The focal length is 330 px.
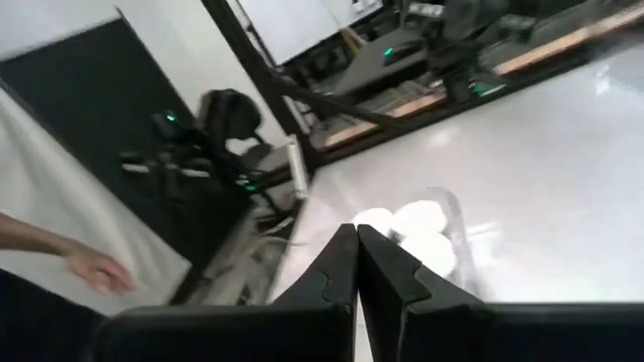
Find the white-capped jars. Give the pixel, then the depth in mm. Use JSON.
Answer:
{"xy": [415, 223], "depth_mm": 283}

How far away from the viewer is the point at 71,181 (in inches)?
62.85

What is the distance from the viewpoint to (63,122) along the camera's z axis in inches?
63.90

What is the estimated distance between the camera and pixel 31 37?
5.881 feet

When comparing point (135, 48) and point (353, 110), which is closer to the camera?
point (353, 110)

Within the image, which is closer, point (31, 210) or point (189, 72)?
point (31, 210)

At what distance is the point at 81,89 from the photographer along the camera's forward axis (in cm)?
172.5

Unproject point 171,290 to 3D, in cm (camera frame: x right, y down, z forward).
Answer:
(-86.5, 61.1, 182.9)

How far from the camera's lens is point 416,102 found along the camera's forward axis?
0.80 m

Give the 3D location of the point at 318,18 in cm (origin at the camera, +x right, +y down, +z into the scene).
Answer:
(-5.3, -142.4, 282.2)

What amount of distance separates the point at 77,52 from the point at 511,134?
2.17 m

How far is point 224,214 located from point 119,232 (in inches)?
25.43

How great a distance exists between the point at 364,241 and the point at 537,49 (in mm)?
767

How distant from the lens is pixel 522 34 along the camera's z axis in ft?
1.44

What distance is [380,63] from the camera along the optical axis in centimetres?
112.8

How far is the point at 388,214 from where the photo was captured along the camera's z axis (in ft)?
1.04

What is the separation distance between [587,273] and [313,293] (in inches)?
13.31
